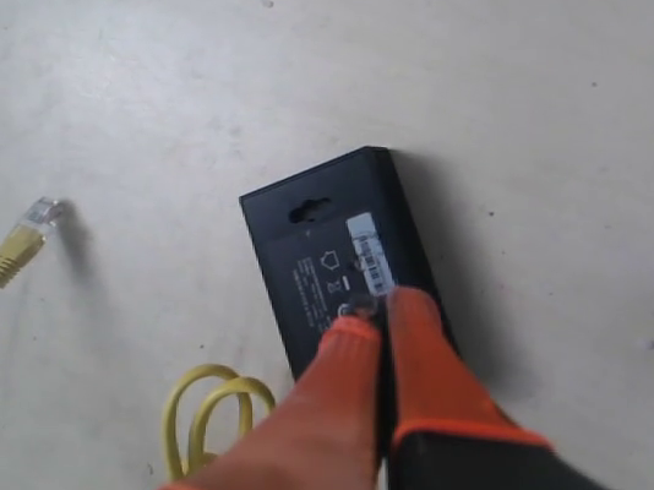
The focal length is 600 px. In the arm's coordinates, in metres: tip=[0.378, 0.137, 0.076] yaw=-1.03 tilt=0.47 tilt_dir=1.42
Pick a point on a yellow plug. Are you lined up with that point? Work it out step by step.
Yellow plug: pixel (22, 244)
Where the gripper would land: (484, 255)
Gap right in the picture ≈ -0.186 m
Gap up in the picture ≈ -0.007 m
Picture right, in the arm's axes = (cos(yaw), sin(yaw)) = (cos(-1.03), sin(-1.03)) = (0.515, -0.857)
Picture up, in the arm's axes = (-sin(yaw), cos(yaw)) = (0.857, 0.515)
Move = gap right * picture right + gap up * picture up = -0.186 * (0.515, -0.857) + (-0.007) * (0.857, 0.515) = (-0.102, 0.156) m
New position = tip + move = (0.378, 0.137) + (-0.102, 0.156) = (0.276, 0.293) m
Distance to move = sqrt((-0.102)^2 + 0.156^2) = 0.186 m
Lined up (within 0.02 m)? 0.186 >= 0.02, so no
